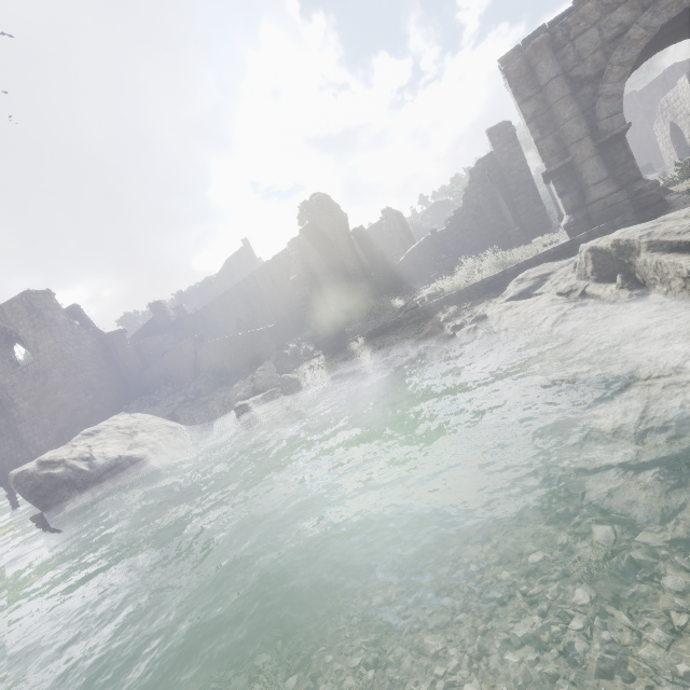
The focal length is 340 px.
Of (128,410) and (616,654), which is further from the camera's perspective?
(128,410)

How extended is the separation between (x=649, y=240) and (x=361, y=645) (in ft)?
23.6

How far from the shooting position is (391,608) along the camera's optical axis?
159 inches

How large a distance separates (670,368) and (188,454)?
574 inches

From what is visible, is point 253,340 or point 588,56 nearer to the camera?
point 588,56

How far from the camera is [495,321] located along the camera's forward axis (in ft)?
30.8

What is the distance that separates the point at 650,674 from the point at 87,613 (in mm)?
9676

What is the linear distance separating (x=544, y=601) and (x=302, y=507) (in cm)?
510

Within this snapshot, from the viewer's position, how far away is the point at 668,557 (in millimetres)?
3115

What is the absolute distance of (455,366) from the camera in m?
8.30

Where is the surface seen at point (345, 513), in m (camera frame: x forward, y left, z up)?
(6.38, -0.01, -3.12)

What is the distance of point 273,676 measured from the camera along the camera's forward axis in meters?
3.87

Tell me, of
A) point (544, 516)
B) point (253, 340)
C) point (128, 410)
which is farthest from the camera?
point (128, 410)

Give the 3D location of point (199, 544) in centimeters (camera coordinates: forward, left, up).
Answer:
(793, 333, -459)

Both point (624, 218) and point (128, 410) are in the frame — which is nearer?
point (624, 218)

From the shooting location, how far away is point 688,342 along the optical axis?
402 cm

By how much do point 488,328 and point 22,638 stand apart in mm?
12865

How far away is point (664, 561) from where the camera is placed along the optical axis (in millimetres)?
3109

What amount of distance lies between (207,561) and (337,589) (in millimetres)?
3878

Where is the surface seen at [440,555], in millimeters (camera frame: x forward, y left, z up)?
(4402, -1218, -2690)

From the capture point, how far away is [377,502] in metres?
6.18

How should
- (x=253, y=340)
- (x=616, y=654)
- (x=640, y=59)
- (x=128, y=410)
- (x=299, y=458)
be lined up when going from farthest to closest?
(x=128, y=410)
(x=253, y=340)
(x=640, y=59)
(x=299, y=458)
(x=616, y=654)

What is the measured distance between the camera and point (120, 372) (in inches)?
1094
